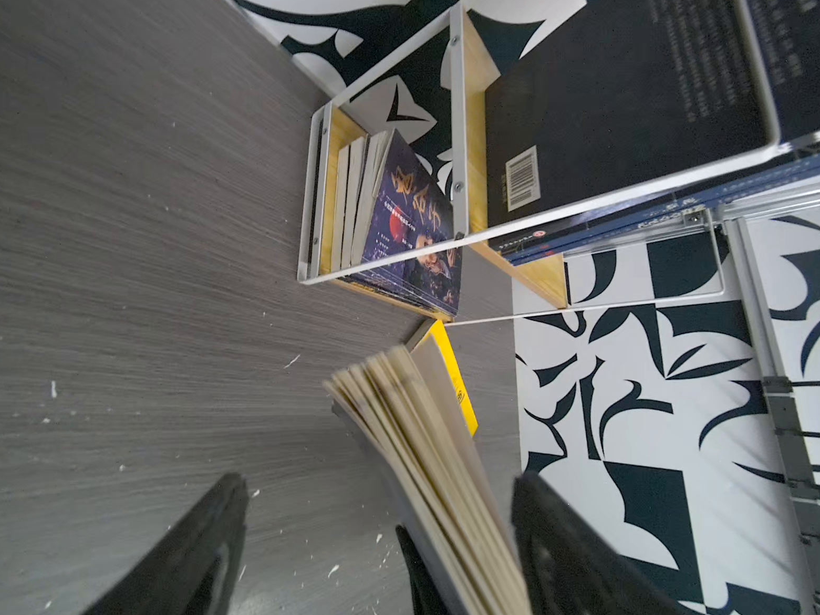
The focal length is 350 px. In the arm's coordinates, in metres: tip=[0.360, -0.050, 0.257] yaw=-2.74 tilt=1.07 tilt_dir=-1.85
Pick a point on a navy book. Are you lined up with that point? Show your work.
Navy book: at (411, 217)
Going straight down, the gripper lands at: (108, 440)
Error right in the image ~ 0.241 m
Error up in the image ~ 0.224 m
Image right, in the arm's axes = (cos(yaw), sin(yaw)) = (cos(-2.74), sin(-2.74)) = (-0.920, -0.391)
Image up, in the arm's axes = (-sin(yaw), cos(yaw)) = (0.391, -0.920)
Move = error right * image right + error up * image up = 0.241 * (-0.920, -0.391) + 0.224 * (0.391, -0.920) = (-0.134, -0.300) m
Target = tip + move = (0.360, -0.050) + (-0.134, -0.300) = (0.226, -0.350) m
Length of the move = sqrt((-0.134)**2 + (-0.300)**2) = 0.329 m
Lined up (within 0.02 m)? 0.329 >= 0.02, so no
